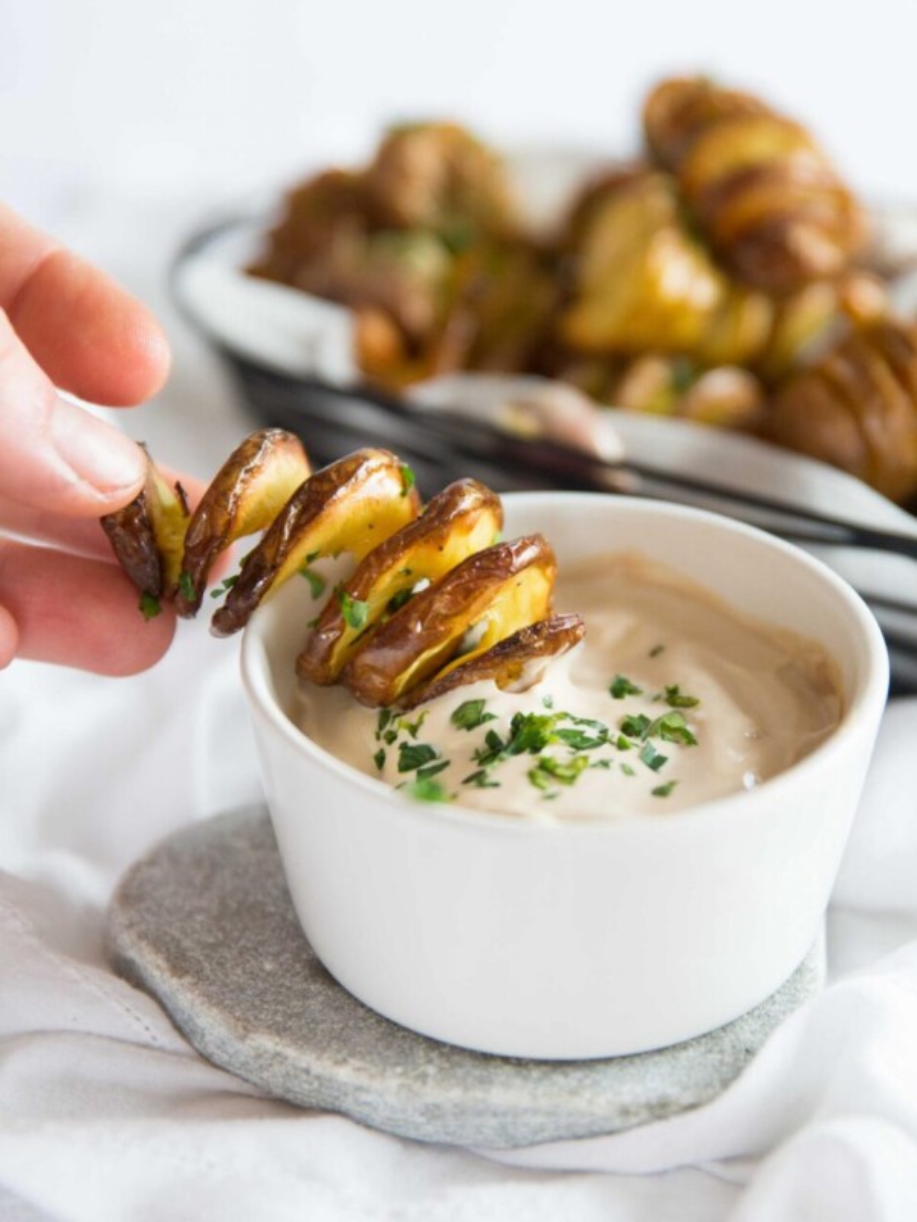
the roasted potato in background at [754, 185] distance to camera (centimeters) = 52.9
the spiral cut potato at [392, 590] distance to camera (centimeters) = 34.1
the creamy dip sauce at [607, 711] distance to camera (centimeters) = 34.1
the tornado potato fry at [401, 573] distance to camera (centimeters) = 33.8
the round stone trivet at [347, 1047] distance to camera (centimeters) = 33.7
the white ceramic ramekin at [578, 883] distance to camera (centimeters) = 30.9
